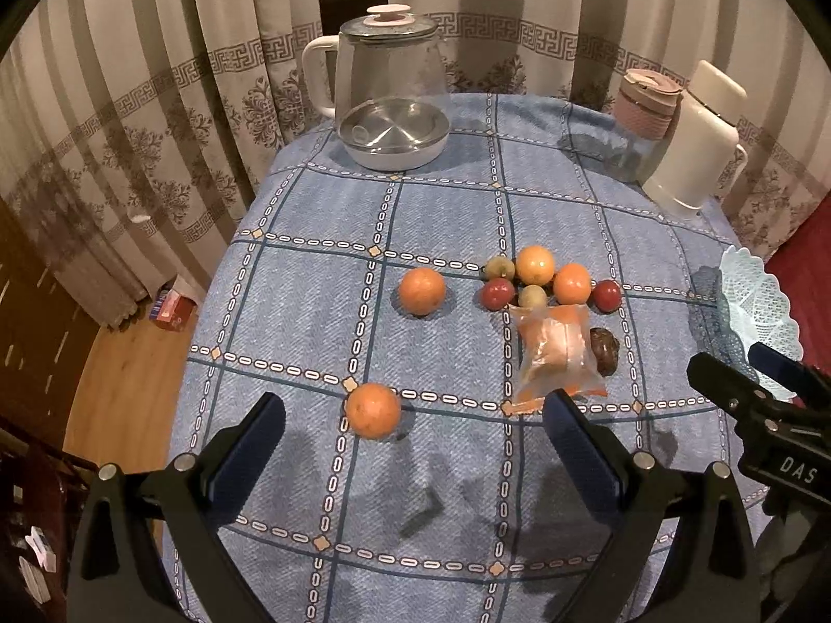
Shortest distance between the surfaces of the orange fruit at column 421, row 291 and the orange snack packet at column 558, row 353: 5 cm
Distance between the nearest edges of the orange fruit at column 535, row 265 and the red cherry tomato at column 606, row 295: 5 cm
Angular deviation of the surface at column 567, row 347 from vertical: 71°
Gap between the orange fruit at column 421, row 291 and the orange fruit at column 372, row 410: 7 cm
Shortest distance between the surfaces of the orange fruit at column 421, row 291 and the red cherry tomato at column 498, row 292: 4 cm
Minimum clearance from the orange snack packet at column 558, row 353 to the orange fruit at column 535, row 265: 3 cm
